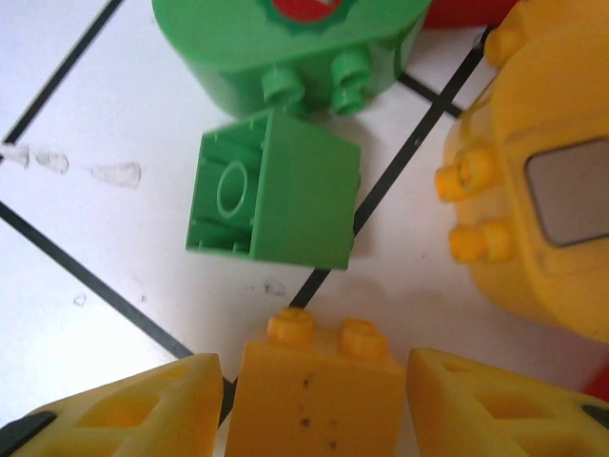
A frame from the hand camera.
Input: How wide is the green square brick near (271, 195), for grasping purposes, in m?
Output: 0.041 m
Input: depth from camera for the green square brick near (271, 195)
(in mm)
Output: 76 mm
